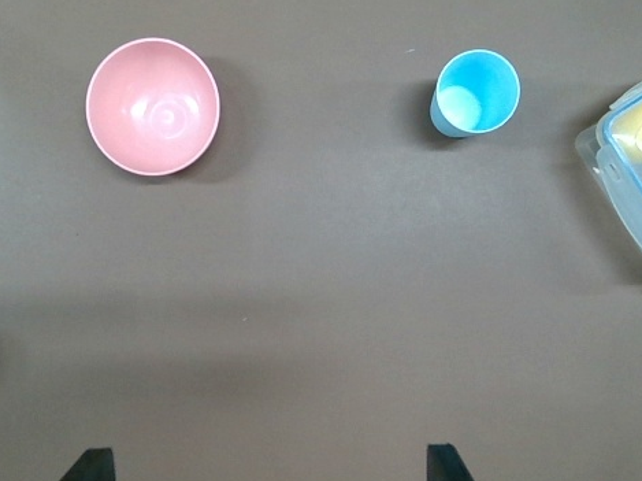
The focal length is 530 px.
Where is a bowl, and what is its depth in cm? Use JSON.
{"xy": [151, 93], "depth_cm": 55.9}
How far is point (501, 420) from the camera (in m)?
0.581
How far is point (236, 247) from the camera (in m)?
0.579
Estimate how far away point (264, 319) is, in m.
0.582
